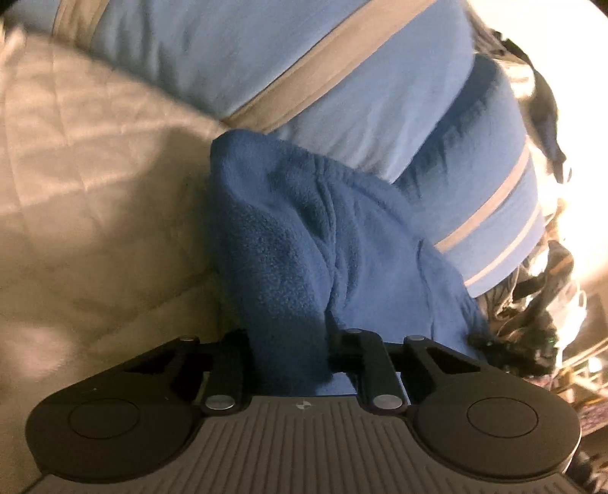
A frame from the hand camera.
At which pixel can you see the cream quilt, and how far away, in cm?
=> (84, 182), 12.4 cm
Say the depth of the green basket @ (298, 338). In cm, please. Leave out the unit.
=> Can't see any green basket
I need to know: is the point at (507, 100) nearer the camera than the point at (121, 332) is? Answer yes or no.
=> No
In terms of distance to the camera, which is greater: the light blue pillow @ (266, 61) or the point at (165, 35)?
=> light blue pillow @ (266, 61)
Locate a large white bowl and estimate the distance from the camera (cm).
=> No large white bowl visible
